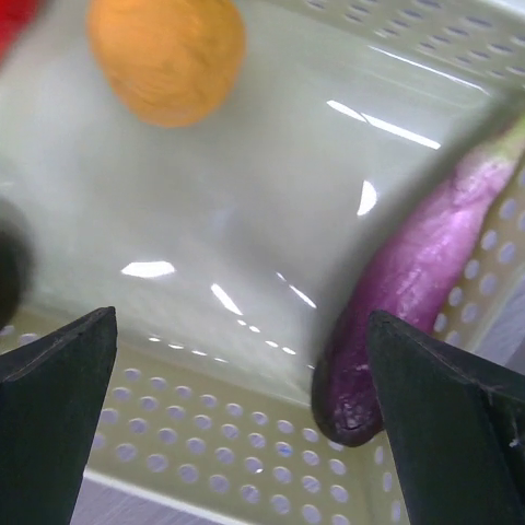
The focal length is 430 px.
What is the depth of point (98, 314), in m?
0.14
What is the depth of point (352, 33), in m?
0.18
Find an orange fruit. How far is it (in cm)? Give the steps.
Pixel: (170, 55)
Edges: (98, 63), (241, 63)
Span in pixels = 241 - 98 = 143 px
True span ≈ 5.2 cm
Depth = focal length × true span / span in pixels = 430 × 5.2 / 143 = 15.6 cm
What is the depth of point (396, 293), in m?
0.19
